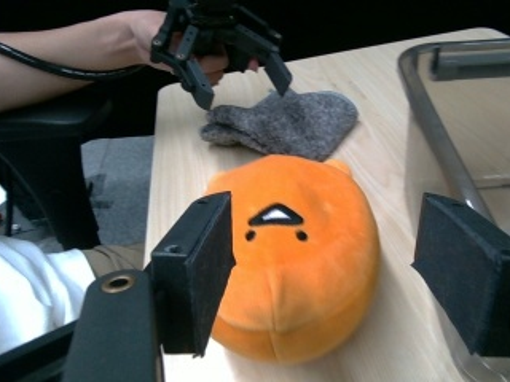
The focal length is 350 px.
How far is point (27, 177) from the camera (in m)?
0.478
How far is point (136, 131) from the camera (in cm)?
137.8
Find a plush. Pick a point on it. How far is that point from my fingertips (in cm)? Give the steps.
Where the fingertips would meet: at (318, 211), depth ≈ 11.2 cm
Plush: at (306, 247), depth ≈ 17.3 cm
Ahead = object depth − fingertip depth = 17.3 − 11.2 = 6.1 cm
Right of the fingertips ≈ -0.1 cm
Down from the fingertips ≈ 2.2 cm
Total distance = √(ahead² + right² + down²) = √(6.1² + (-0.1)² + 2.2²) = 6.5 cm
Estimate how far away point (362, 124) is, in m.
0.431
